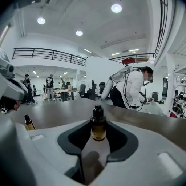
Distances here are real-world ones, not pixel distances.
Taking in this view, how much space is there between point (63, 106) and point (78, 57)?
17.483 feet

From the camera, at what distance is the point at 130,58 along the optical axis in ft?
12.21

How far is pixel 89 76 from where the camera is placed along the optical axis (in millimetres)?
4601

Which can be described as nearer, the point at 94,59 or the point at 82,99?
the point at 82,99

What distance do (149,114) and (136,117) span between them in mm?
121

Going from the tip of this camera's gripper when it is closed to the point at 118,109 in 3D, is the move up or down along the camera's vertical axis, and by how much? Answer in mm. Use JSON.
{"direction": "down", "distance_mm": 67}

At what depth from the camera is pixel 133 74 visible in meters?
0.59

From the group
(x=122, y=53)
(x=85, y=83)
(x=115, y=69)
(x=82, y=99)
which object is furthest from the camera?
(x=122, y=53)

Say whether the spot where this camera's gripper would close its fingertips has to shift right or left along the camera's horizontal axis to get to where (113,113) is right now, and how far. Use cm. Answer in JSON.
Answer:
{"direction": "right", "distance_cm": 12.3}

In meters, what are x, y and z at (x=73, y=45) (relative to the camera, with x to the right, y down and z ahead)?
(-1.892, -4.244, 4.047)

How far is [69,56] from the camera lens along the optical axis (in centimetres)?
399.5

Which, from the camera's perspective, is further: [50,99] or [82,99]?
[50,99]

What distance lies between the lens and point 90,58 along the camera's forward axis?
4362mm

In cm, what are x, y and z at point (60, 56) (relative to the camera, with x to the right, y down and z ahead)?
(-252.2, -275.8, 355.5)

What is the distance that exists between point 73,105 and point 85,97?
1708 millimetres

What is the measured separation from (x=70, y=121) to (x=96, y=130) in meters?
0.21

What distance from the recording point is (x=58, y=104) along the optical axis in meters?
0.46

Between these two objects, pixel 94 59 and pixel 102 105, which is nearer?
pixel 102 105

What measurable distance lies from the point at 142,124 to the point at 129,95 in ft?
1.87

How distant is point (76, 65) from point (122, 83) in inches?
178.84

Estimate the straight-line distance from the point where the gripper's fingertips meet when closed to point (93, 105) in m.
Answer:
0.36

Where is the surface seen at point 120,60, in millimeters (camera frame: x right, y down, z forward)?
(2548, -3151, 4426)

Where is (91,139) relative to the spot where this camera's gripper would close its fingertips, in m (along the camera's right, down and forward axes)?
(-0.013, 0.100, 0.045)

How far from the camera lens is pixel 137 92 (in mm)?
548

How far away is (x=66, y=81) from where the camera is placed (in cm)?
707.2

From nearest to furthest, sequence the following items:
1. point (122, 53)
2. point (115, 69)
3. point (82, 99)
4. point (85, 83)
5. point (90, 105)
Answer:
point (90, 105)
point (82, 99)
point (85, 83)
point (115, 69)
point (122, 53)

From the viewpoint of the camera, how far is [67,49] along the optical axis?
3.86 m
